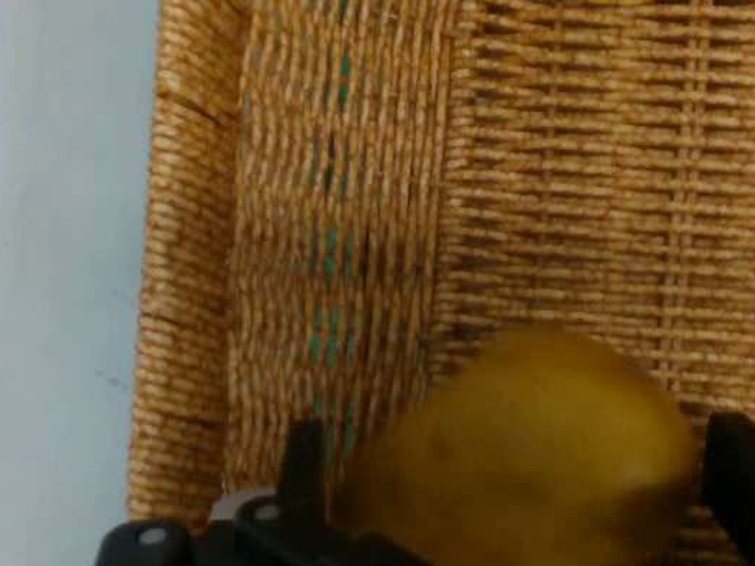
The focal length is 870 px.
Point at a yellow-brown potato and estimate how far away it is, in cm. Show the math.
Location: (547, 463)
Edge pixels: (414, 411), (677, 525)
Size in pixels = √((677 - 414)² + (525 - 411)²) = 287 px
True size ≈ 5.5 cm
Distance = focal length × true size / size in pixels = 870 × 5.5 / 287 = 16.7 cm
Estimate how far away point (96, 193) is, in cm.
28.0
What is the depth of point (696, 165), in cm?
20.7
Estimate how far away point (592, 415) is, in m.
0.163
